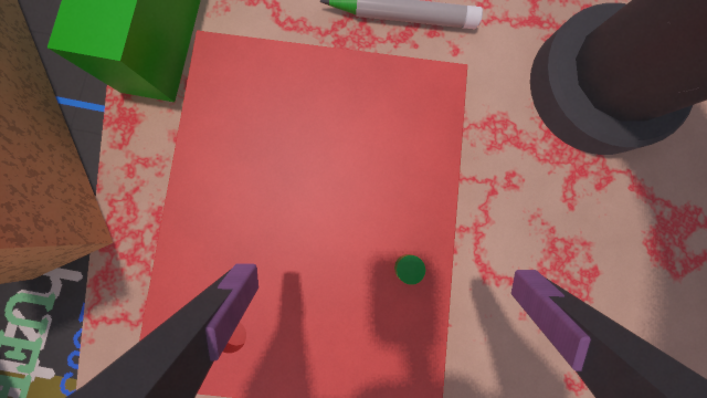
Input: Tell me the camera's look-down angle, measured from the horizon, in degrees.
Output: 84
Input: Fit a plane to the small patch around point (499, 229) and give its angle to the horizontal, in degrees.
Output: 0
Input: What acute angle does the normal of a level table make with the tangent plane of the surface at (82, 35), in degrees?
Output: 90
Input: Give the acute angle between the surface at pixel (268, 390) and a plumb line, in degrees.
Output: 90
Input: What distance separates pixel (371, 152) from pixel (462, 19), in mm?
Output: 104
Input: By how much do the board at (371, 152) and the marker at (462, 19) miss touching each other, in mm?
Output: 31
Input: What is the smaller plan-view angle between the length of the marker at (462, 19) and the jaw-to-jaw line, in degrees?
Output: 4
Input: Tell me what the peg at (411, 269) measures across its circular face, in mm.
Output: 15
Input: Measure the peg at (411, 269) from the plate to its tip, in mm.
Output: 7
